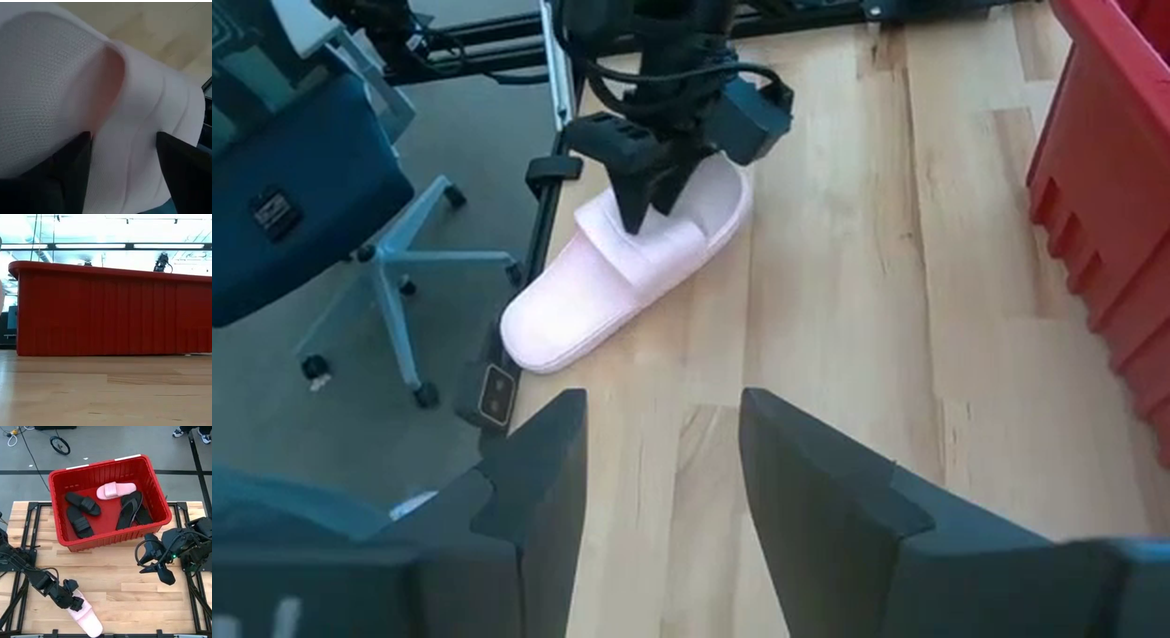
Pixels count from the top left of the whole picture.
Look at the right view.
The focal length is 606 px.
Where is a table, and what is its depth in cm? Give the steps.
Position in the image: (825, 244)
Edge pixels: (520, 399), (1058, 266)
Span in the image = sqrt((1058 - 520)^2 + (399 - 266)^2) = 554 px
True span: about 44.1 cm
Depth = focal length * true span / span in the image = 606 * 44.1 / 554 = 48.2 cm
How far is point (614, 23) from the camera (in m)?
0.36
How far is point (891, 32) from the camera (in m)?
0.60
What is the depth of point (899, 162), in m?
0.53
